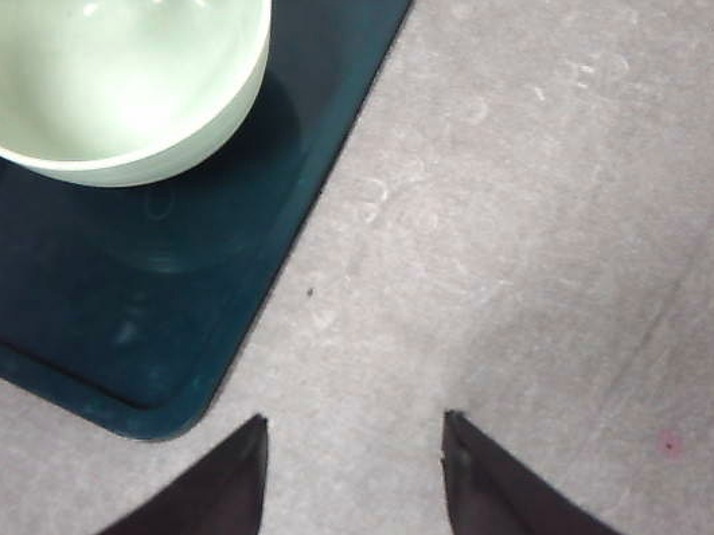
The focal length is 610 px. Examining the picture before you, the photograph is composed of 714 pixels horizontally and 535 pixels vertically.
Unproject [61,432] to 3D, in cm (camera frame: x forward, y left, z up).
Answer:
(25.0, 12.2, -6.8)

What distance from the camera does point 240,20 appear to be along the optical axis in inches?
10.46

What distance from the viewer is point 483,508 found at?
3.67 inches

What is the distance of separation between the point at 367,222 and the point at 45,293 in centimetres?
14.5

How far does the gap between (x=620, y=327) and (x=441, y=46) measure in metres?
0.158

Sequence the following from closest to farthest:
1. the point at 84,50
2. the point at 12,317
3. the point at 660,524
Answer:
the point at 660,524
the point at 12,317
the point at 84,50

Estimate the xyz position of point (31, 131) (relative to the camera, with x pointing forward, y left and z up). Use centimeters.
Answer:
(25.9, 13.7, 5.7)

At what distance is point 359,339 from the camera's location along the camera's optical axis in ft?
0.851

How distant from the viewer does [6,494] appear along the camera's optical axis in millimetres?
243

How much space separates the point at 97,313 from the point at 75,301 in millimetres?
11

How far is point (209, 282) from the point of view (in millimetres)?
265

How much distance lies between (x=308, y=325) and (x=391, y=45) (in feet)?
0.483

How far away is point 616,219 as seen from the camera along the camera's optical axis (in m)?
0.274

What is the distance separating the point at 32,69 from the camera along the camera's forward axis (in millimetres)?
275

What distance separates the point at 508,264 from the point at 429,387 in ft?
0.214

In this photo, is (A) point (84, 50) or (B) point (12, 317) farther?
(A) point (84, 50)

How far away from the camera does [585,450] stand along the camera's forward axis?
0.243 metres

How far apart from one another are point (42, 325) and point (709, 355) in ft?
0.923

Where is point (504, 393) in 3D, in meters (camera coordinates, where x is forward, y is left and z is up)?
(0.251, -0.061, -0.052)

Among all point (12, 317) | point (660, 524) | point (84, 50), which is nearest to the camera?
point (660, 524)

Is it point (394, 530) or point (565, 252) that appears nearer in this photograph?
point (394, 530)

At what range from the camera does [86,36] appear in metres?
0.289

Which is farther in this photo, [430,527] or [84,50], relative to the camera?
[84,50]
